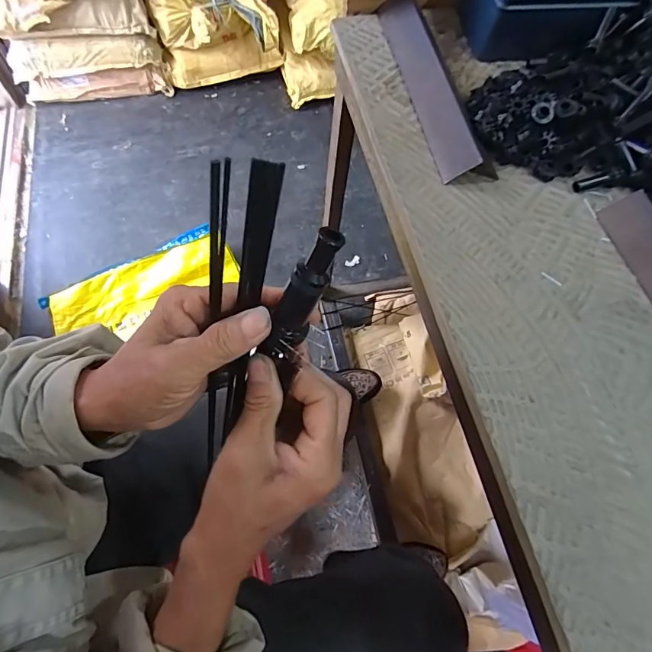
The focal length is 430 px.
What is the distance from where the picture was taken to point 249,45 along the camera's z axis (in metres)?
1.457

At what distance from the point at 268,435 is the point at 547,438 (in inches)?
7.52

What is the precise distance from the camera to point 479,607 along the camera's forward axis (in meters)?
0.879

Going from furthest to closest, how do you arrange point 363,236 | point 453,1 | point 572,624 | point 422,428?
point 363,236
point 422,428
point 453,1
point 572,624

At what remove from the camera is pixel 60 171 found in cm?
136.9

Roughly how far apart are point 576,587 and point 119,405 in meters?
0.281

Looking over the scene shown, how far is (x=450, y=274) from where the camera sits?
1.109 feet

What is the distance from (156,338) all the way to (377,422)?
82.0 centimetres

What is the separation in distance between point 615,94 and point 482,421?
318 mm

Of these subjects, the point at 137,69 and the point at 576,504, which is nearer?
the point at 576,504

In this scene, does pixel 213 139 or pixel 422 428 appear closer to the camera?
pixel 422 428

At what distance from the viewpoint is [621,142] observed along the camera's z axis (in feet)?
1.250

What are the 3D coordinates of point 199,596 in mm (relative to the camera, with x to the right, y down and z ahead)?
(-66, 140, 227)

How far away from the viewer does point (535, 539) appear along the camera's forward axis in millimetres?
275

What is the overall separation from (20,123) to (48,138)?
5.33 inches

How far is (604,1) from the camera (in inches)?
16.03

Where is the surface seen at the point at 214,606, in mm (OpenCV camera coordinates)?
(-58, 145, 227)

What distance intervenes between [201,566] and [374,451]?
2.462ft

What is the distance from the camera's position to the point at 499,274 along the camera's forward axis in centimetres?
34.5

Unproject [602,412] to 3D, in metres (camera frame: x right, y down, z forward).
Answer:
(0.190, 0.059, 0.310)

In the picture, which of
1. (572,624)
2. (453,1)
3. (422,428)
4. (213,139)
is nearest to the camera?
(572,624)

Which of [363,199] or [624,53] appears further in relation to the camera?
[363,199]

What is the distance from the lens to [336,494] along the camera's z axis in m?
1.030
